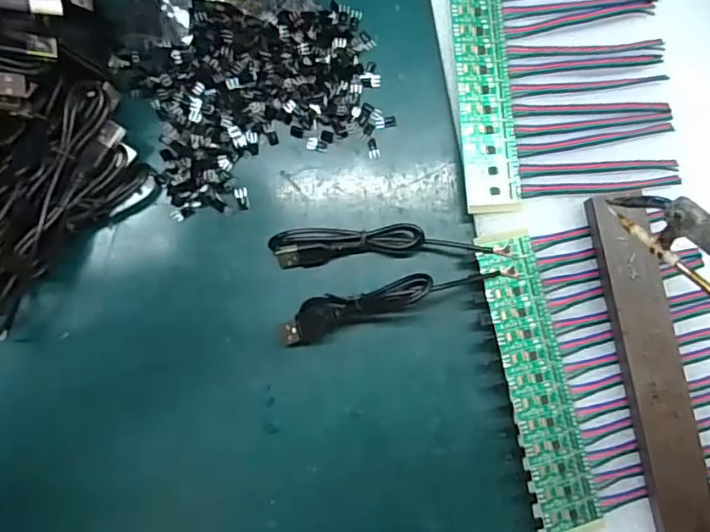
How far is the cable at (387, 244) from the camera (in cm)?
33.3
